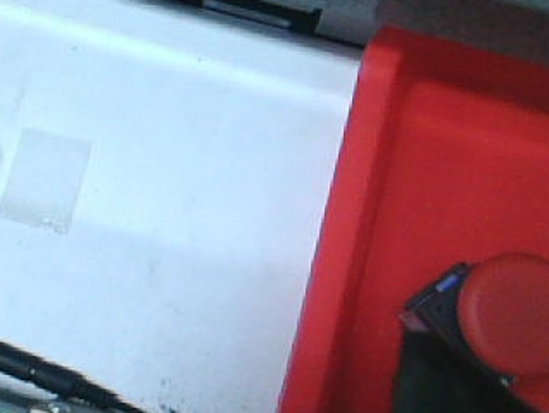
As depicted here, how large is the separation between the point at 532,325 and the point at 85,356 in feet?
0.53

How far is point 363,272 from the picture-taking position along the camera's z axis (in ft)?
1.13

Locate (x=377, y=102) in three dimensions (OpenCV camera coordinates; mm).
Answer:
(39, -40, 331)

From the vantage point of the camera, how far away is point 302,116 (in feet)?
1.17

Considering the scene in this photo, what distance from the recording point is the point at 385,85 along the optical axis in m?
0.33

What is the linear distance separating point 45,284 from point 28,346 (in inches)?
0.98

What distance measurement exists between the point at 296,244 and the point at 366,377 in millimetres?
57

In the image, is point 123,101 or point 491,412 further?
point 123,101

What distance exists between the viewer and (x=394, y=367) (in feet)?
1.10

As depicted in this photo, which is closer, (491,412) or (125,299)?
(491,412)

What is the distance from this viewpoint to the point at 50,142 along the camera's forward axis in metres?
0.34

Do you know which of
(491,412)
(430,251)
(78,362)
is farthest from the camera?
(430,251)

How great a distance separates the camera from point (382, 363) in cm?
33.5

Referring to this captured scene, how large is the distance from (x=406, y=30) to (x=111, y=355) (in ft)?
0.56

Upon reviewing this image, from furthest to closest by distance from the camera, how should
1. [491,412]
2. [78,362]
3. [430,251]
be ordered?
[430,251]
[78,362]
[491,412]

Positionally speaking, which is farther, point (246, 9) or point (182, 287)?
point (246, 9)

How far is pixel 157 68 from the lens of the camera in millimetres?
355

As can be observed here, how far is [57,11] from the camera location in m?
0.36

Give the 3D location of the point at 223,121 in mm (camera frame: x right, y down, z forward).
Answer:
(-21, -35, 354)

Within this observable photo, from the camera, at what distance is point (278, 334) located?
0.34 metres

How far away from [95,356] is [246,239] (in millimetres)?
75

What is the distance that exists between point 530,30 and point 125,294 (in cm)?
17.4

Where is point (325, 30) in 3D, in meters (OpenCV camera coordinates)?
(0.022, -0.077, 0.374)
